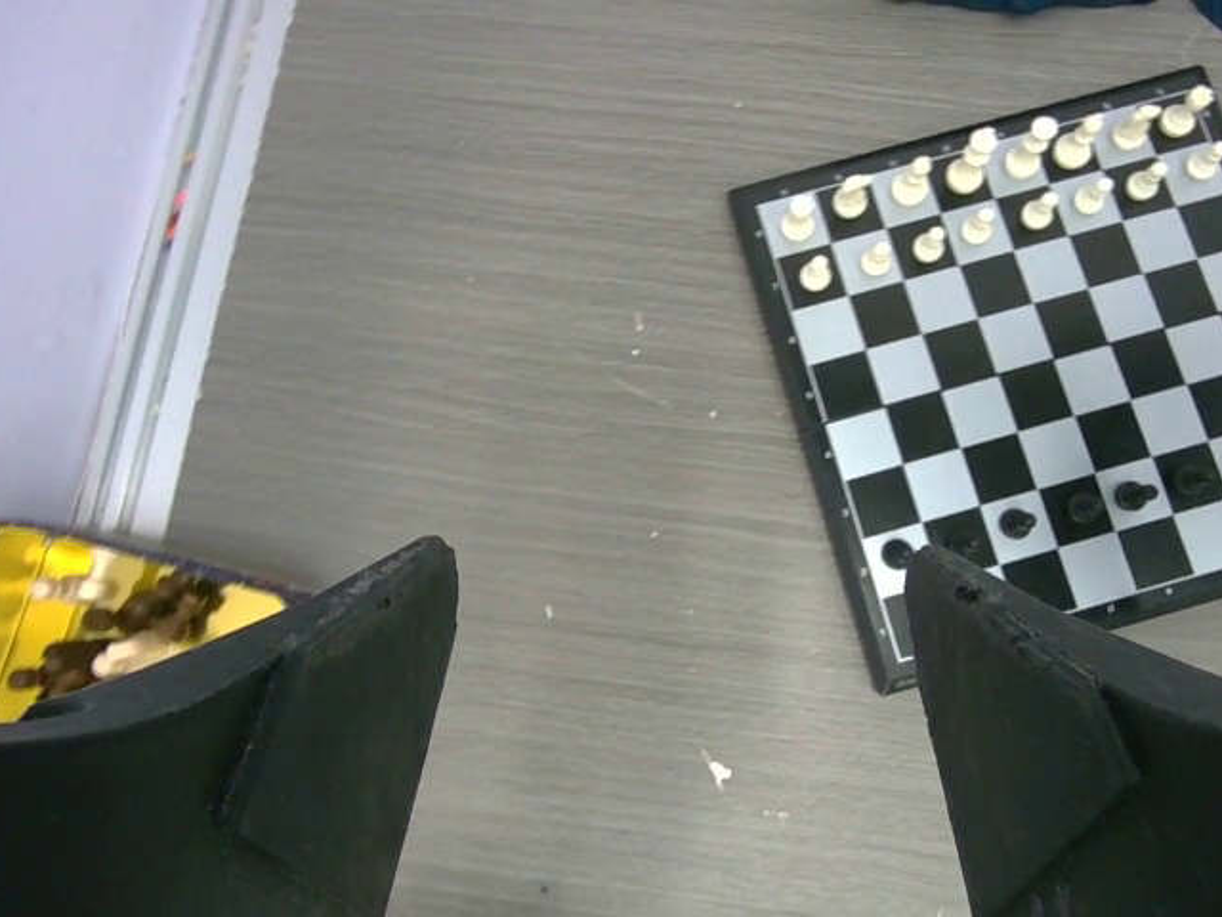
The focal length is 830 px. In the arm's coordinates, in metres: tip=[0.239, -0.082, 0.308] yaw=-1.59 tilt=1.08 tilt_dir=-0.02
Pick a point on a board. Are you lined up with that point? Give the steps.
Board: pixel (1060, 363)
Spot straight below the gripper: (686, 611)
Gap right in the image ≈ 0.199 m
Gap up in the image ≈ 0.129 m
Image right, in the arm's axes = (cos(yaw), sin(yaw)) = (cos(-1.59), sin(-1.59)) = (-0.019, -1.000)
Image up, in the arm's axes = (-sin(yaw), cos(yaw)) = (1.000, -0.019)
Move = gap right × image right + gap up × image up = 0.199 × (-0.019, -1.000) + 0.129 × (1.000, -0.019) = (0.125, -0.201) m
Target = tip + move = (0.239, -0.082) + (0.125, -0.201) = (0.364, -0.283) m
Length of the move = √(0.125² + (-0.201)²) = 0.237 m
Lined up (within 0.02 m)? 0.237 ≥ 0.02, so no
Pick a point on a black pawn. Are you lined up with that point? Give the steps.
Black pawn: pixel (1016, 520)
Spot straight below the gripper: (686, 611)
Gap right in the image ≈ 0.168 m
Gap up in the image ≈ 0.044 m
Image right, in the arm's axes = (cos(yaw), sin(yaw)) = (cos(-1.59), sin(-1.59)) = (-0.019, -1.000)
Image up, in the arm's axes = (-sin(yaw), cos(yaw)) = (1.000, -0.019)
Move = gap right × image right + gap up × image up = 0.168 × (-0.019, -1.000) + 0.044 × (1.000, -0.019) = (0.041, -0.169) m
Target = tip + move = (0.239, -0.082) + (0.041, -0.169) = (0.280, -0.251) m
Length of the move = √(0.041² + (-0.169)²) = 0.174 m
Lined up (within 0.02 m)? 0.174 ≥ 0.02, so no
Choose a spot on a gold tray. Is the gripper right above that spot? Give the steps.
Gold tray: pixel (37, 574)
Spot straight below the gripper: (686, 611)
Gap right in the image ≈ -0.338 m
Gap up in the image ≈ 0.017 m
Image right, in the arm's axes = (cos(yaw), sin(yaw)) = (cos(-1.59), sin(-1.59)) = (-0.019, -1.000)
Image up, in the arm's axes = (-sin(yaw), cos(yaw)) = (1.000, -0.019)
Move = gap right × image right + gap up × image up = -0.338 × (-0.019, -1.000) + 0.017 × (1.000, -0.019) = (0.023, 0.338) m
Target = tip + move = (0.239, -0.082) + (0.023, 0.338) = (0.262, 0.256) m
Length of the move = √(0.023² + 0.338²) = 0.339 m
Lined up (within 0.02 m)? 0.339 ≥ 0.02, so no
